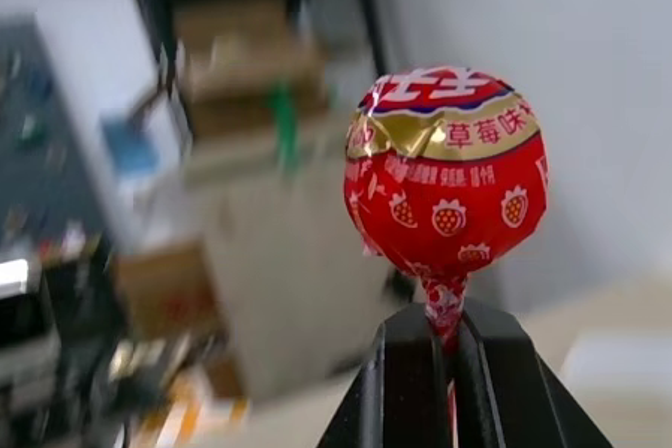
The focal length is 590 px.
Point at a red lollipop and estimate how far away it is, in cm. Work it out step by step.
Position in the image: (446, 194)
Opposite edges: (376, 254), (511, 87)
Apparent size = √((511 − 376)² + (254 − 87)²) = 215 px
Physical size ≈ 3.0 cm
Distance from the camera = focal length × physical size ÷ apparent size = 590 × 3.0 ÷ 215 = 8.2 cm
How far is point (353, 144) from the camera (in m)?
0.084
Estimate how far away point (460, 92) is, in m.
0.083
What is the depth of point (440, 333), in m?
0.087
